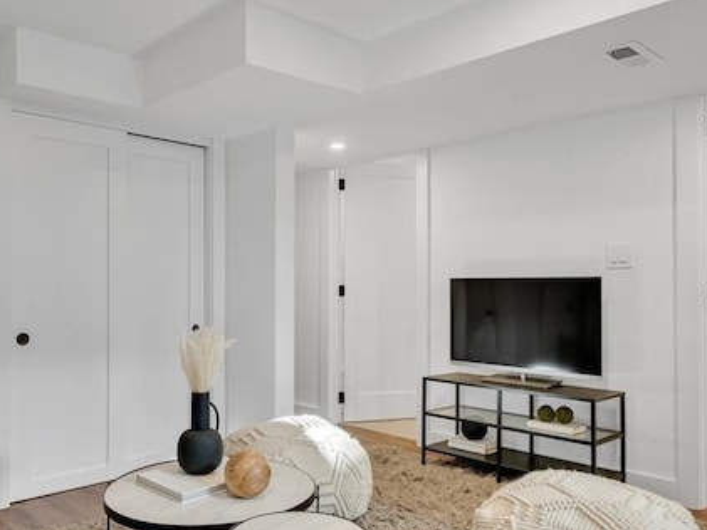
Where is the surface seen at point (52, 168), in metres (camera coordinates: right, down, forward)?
(-1.68, -0.54, 3.45)

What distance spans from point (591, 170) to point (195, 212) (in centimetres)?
244

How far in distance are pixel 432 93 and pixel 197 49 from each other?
1.18 m

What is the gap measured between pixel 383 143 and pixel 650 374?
214 centimetres

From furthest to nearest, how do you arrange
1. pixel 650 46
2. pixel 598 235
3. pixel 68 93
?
pixel 598 235
pixel 68 93
pixel 650 46

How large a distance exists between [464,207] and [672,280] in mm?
1326

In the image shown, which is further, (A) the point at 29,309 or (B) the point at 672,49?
(A) the point at 29,309

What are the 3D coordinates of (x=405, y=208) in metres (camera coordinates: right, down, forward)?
(0.44, -0.49, 5.57)

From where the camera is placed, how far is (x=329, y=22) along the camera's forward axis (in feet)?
9.80

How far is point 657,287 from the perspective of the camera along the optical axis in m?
3.49

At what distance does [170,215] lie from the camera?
4.03 metres

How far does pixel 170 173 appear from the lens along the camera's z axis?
4048mm

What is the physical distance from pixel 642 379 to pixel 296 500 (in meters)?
2.22

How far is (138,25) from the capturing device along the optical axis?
2.99 meters

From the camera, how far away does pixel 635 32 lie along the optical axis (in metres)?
2.52

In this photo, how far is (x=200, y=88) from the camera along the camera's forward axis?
3.11m

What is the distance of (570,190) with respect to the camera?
3808 millimetres

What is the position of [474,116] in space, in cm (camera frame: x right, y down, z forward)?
(68, -84, 369)

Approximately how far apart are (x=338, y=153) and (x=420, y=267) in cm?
104

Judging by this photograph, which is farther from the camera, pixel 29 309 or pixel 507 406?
pixel 507 406

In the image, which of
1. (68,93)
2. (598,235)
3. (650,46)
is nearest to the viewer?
(650,46)

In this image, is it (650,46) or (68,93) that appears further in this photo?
(68,93)

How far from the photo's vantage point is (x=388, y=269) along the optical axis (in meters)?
5.49
